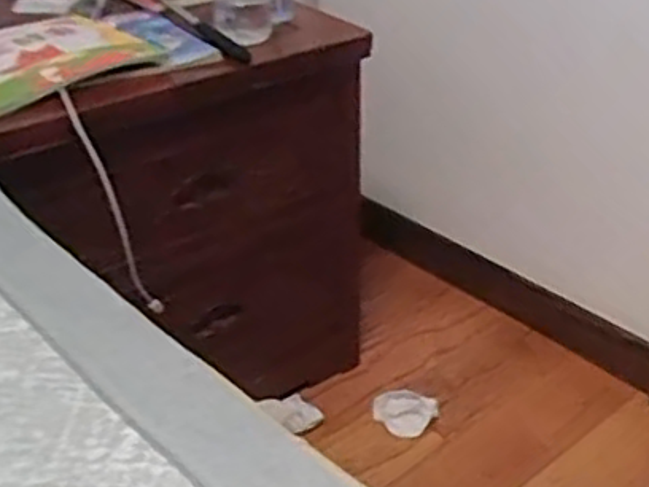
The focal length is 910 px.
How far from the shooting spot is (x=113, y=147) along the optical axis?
0.996 metres

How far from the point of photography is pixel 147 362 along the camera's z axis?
22.57 inches

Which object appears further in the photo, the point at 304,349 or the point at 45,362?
the point at 304,349

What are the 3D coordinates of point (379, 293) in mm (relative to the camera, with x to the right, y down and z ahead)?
(97, 87, 1579)

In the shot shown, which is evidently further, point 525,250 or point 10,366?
point 525,250

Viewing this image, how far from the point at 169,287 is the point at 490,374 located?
1.751 feet

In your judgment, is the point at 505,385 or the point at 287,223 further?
the point at 505,385

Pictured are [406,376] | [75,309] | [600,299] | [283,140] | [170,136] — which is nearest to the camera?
[75,309]

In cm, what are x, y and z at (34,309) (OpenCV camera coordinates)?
(-18.6, 4.4, 62.8)

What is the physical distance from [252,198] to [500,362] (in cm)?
51.3

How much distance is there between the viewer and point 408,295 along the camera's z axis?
1.574 metres

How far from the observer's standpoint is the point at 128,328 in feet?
2.006

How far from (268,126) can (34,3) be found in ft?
1.123

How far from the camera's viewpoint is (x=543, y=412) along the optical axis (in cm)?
130.3

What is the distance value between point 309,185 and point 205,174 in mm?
156

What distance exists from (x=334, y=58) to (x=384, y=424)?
516 millimetres

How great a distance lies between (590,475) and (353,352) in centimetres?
40.4

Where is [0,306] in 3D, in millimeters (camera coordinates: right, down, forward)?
(-206, 42, 627)

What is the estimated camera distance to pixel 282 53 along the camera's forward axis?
1092mm

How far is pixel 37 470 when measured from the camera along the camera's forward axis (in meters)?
0.493

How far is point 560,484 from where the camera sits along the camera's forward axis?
1.169 meters

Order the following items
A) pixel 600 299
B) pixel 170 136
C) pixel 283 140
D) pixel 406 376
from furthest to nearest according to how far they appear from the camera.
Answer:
pixel 406 376, pixel 600 299, pixel 283 140, pixel 170 136

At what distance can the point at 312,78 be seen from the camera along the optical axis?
3.694 ft
